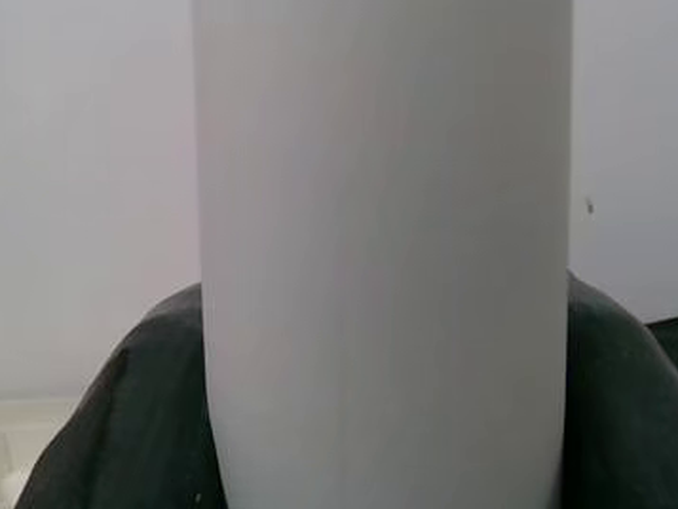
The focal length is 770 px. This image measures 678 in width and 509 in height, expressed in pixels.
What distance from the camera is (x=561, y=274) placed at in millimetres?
63

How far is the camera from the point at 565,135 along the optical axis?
6.2 cm

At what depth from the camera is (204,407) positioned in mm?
65

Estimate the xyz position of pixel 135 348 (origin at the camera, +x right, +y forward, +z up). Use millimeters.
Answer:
(-19, 71, -9)

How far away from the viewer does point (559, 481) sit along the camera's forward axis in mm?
64

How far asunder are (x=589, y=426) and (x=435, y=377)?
15mm

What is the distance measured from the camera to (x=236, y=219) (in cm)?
5.9

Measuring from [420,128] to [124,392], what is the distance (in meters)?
0.033

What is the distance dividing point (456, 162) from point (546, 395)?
20 millimetres

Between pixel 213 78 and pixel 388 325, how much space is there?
0.077 feet

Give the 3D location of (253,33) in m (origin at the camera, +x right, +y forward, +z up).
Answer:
(-0.006, 0.057, 0.017)

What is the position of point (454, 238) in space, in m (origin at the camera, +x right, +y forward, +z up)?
(0.008, 0.056, 0.001)

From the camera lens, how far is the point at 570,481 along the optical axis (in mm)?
64

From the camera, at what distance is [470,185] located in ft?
0.186

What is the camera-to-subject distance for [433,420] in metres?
0.057

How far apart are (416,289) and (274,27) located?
0.022m

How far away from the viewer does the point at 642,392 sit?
6.4 cm
